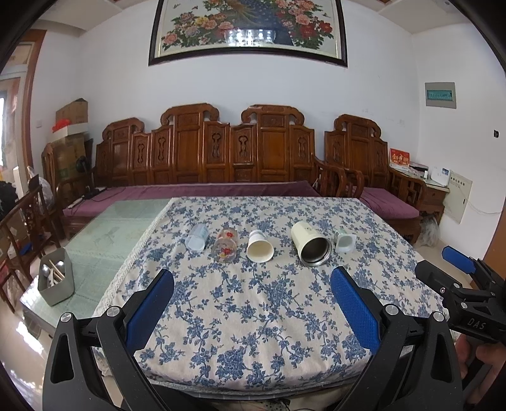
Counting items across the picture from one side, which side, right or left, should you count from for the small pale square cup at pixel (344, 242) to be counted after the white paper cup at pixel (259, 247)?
left
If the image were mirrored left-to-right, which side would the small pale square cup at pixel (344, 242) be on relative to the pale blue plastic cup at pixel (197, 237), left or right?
left
